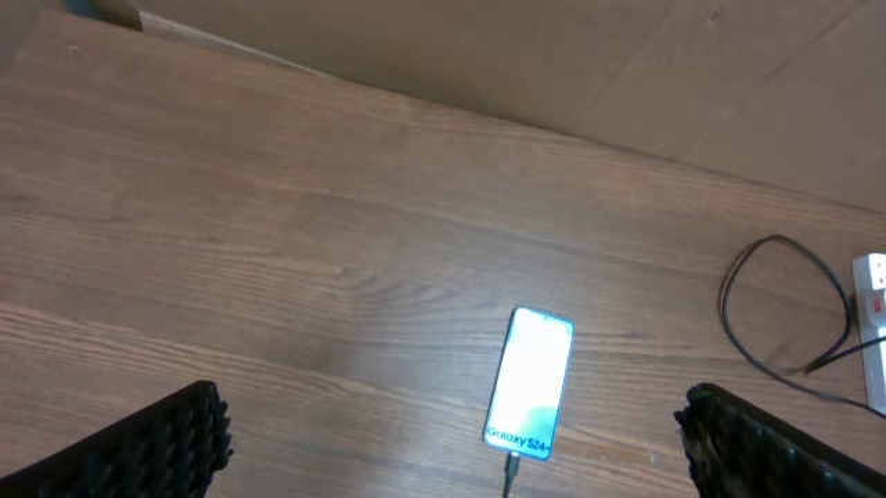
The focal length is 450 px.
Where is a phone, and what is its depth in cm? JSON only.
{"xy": [530, 382], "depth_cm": 50.9}
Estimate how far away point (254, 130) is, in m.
0.57
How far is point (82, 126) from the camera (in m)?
0.54
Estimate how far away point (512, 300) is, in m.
0.54
